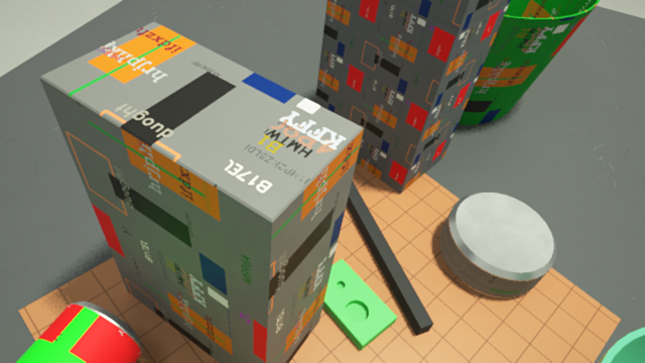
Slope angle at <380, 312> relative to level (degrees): 0
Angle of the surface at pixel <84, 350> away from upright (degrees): 68
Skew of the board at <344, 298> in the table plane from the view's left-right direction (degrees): 50
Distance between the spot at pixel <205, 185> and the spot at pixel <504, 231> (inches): 11
